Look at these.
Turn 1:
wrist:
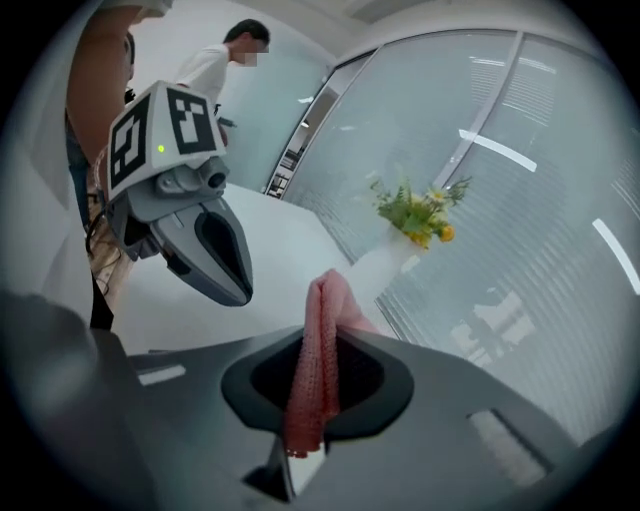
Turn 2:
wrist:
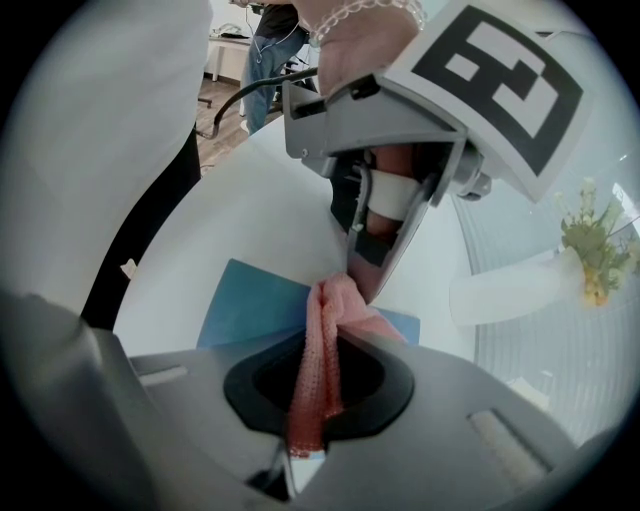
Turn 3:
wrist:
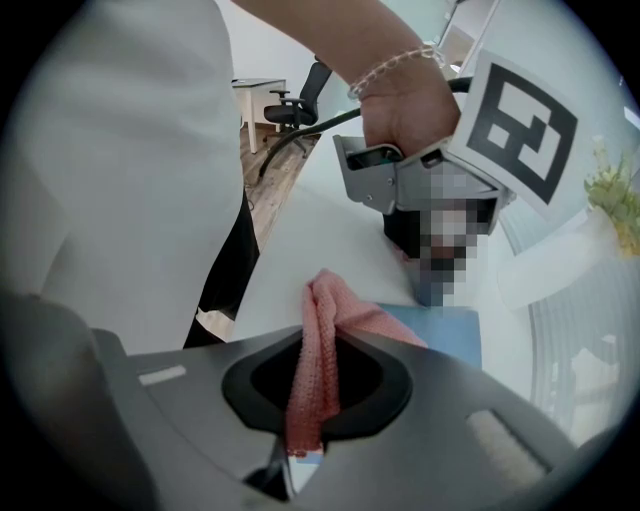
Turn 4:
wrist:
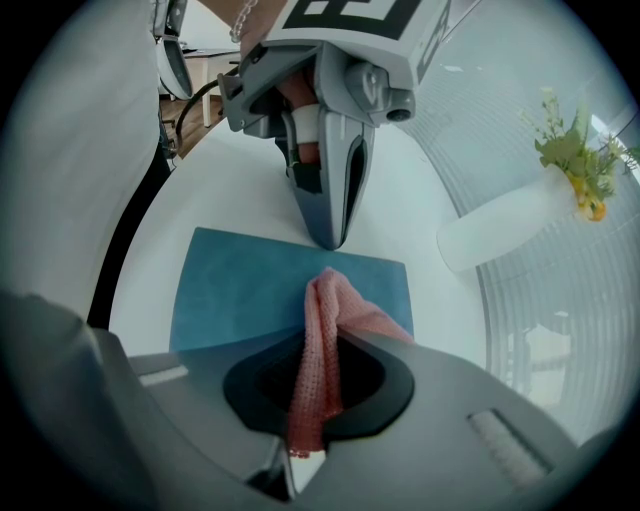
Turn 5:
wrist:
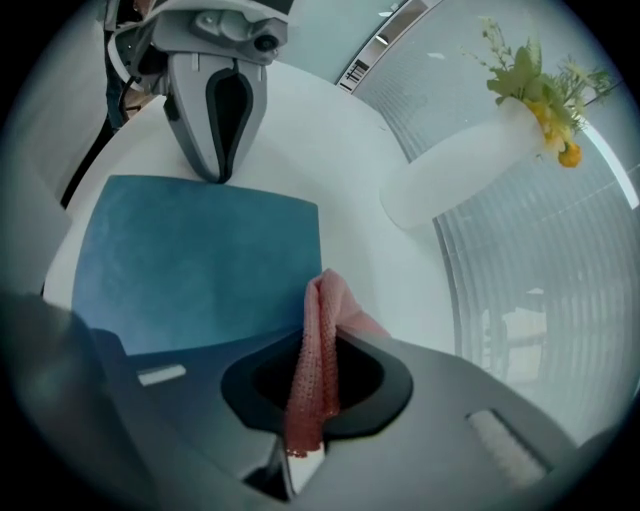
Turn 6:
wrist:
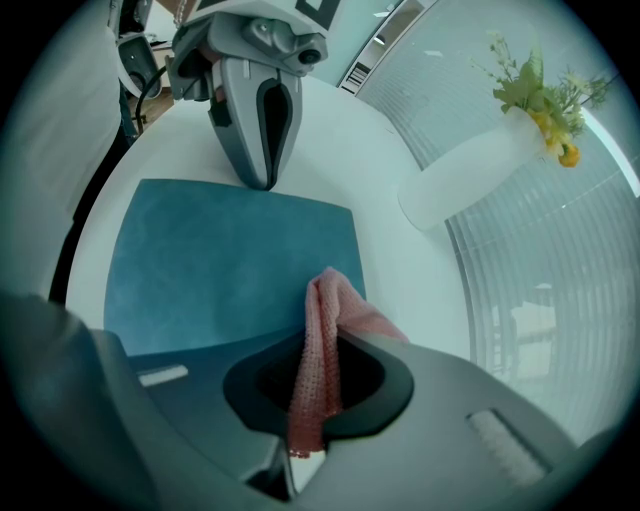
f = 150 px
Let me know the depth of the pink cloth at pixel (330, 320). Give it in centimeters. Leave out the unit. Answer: 9.9
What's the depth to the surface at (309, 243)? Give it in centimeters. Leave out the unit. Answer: 13.2
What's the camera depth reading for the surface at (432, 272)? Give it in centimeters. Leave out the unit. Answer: 23.1
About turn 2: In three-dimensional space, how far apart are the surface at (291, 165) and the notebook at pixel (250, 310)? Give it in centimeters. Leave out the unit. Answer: 16.3
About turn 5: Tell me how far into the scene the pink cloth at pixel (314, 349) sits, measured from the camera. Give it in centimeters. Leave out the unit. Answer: 8.6
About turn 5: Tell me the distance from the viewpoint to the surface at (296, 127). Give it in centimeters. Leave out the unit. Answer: 20.1
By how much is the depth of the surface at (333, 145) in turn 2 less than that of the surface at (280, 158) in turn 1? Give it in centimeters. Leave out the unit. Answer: 183.4
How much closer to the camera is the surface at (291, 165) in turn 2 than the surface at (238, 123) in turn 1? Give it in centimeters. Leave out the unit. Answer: 125.3
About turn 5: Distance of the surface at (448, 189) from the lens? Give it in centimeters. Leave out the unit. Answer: 15.9
